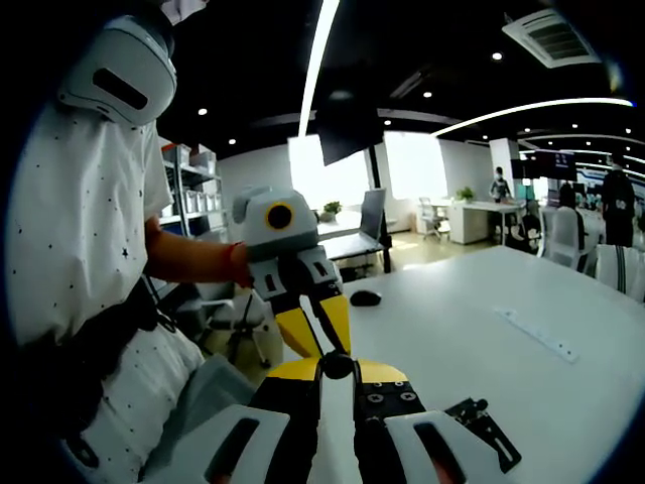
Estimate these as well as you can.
> If you measured straight from the spot at (373,165) to the spot at (258,354) with a ruler, what would you get (feet)?
5.0
> How far from the camera would you say the spot at (373,165) is (feet)?
3.1
> Estimate the distance from the camera to the spot at (290,161). (Unit: feet)
12.7
> Give the depth of the spot at (466,158) relative to the camera. (Unit: feet)
14.6
